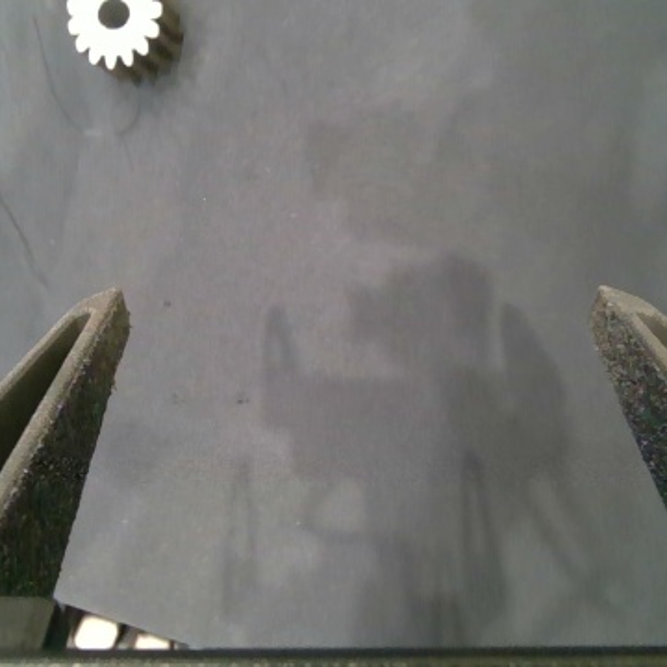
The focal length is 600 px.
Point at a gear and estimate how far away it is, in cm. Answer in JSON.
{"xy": [128, 30], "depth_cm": 24.7}
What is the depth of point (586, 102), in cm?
24.3
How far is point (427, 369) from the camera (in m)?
0.27
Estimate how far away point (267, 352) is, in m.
0.28
